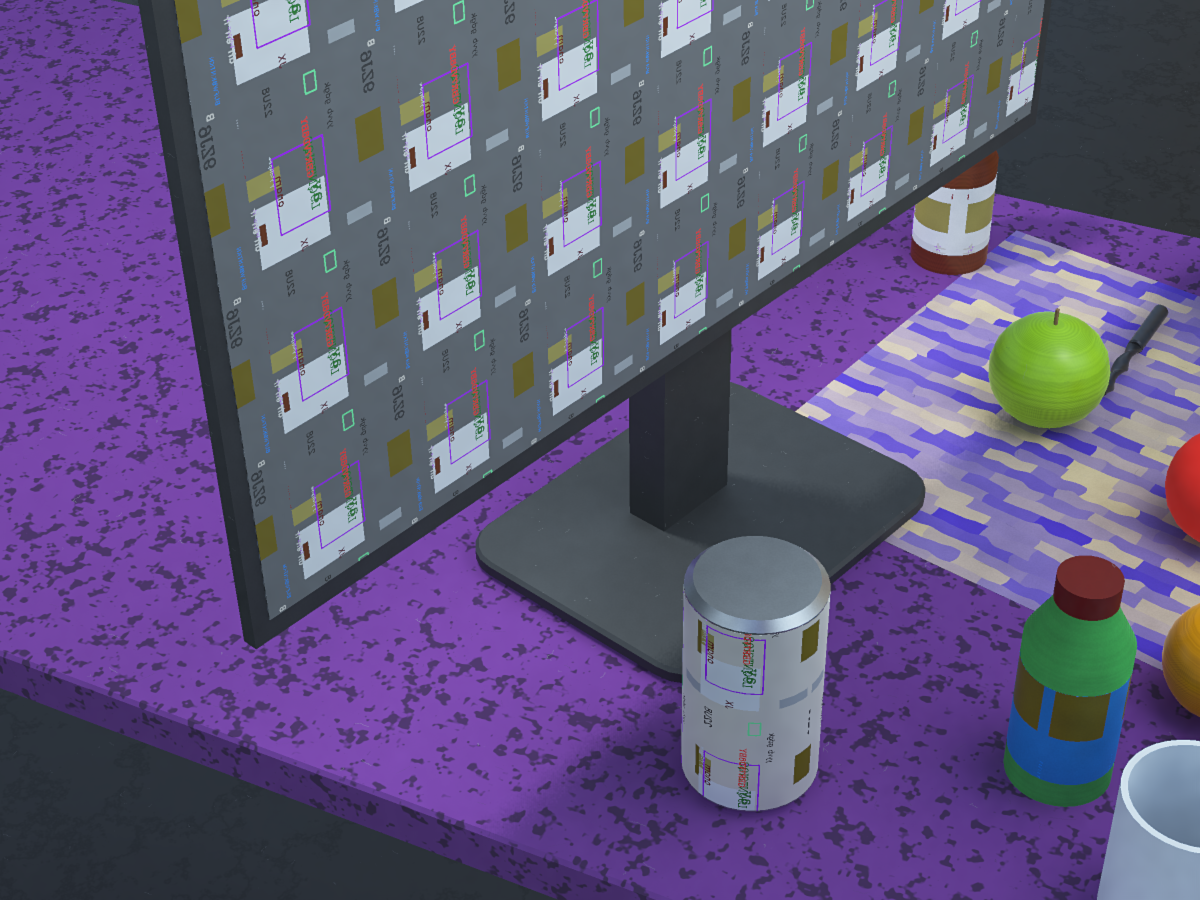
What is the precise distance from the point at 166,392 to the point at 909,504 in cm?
45.8

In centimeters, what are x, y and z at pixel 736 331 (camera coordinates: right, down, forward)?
(8.7, -7.5, 128.2)

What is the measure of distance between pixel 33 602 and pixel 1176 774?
0.595 metres

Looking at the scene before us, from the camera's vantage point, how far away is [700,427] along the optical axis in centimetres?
109.4

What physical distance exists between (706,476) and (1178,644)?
0.273 metres

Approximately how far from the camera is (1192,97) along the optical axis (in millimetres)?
3086

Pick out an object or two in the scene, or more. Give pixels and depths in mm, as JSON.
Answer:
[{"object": "can", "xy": [753, 672], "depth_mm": 898}]

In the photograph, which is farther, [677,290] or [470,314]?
[677,290]

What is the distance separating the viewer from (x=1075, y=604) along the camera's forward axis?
89.8cm

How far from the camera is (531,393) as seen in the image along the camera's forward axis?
0.945 m

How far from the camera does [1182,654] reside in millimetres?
978

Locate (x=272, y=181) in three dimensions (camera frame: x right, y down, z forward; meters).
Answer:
(-0.124, -0.101, 0.763)

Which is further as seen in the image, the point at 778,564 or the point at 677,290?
the point at 677,290

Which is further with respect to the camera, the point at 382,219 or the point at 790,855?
the point at 790,855

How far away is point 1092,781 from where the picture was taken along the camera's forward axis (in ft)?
3.120

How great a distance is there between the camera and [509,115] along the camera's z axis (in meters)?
0.852

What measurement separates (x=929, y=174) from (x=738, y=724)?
38.7 cm

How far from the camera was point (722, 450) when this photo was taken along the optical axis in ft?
3.680
